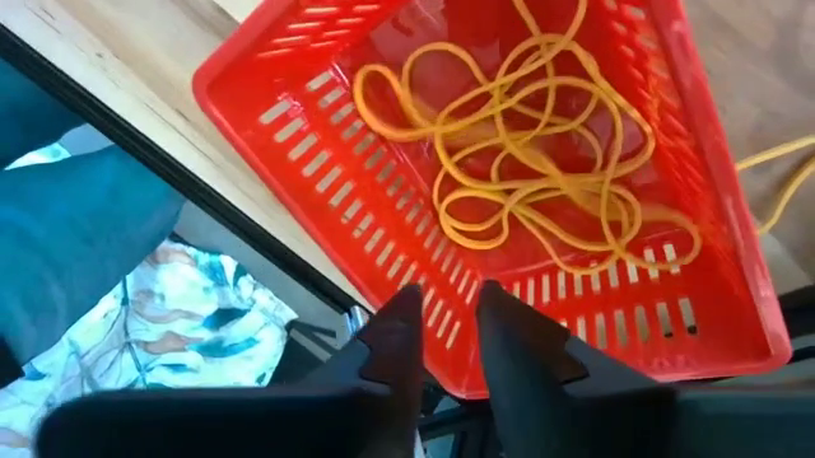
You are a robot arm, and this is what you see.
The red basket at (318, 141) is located 3 in from the end effector's fingertips.
